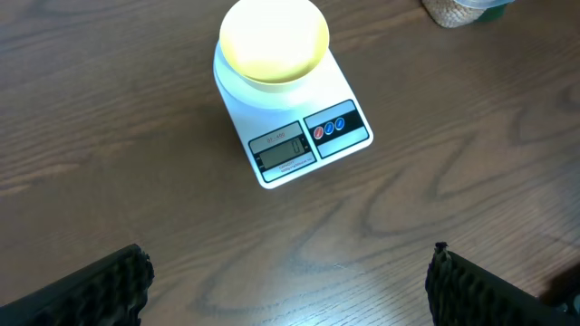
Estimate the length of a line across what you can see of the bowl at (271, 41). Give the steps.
Physical size ~ 11.8 cm
Edge pixels: (219, 41), (328, 41)
Size in the image = 328 - 219 = 109 px
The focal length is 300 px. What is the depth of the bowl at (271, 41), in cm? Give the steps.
Depth = focal length * physical size / size in the image = 300 * 11.8 / 109 = 32.5 cm
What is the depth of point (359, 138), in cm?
36.1
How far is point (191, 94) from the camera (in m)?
0.389
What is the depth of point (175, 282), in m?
0.332
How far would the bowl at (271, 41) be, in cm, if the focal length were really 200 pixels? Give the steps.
Depth = focal length * physical size / size in the image = 200 * 11.8 / 109 = 21.7 cm
